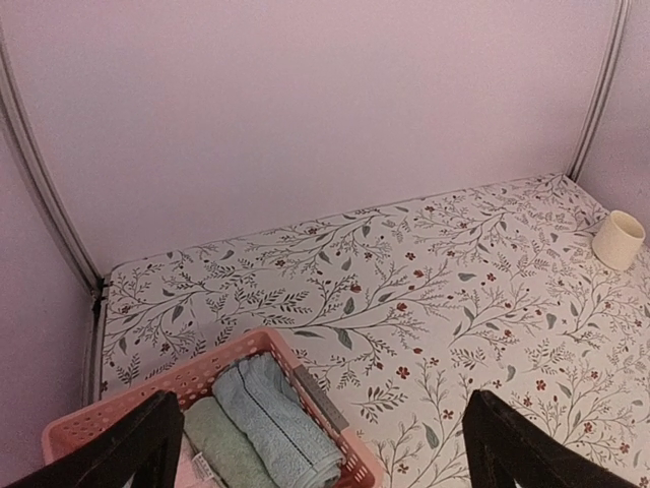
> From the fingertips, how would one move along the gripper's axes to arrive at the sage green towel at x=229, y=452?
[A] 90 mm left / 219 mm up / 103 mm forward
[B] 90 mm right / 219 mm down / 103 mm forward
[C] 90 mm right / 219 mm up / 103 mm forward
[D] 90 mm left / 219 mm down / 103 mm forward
D
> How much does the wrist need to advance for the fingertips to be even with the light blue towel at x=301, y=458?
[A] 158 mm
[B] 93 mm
B
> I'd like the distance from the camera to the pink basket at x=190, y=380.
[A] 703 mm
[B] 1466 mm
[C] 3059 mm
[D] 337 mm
D
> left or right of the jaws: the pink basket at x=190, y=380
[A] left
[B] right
A
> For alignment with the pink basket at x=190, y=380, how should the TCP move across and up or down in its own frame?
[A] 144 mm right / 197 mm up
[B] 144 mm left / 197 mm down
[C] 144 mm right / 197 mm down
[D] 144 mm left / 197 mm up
B
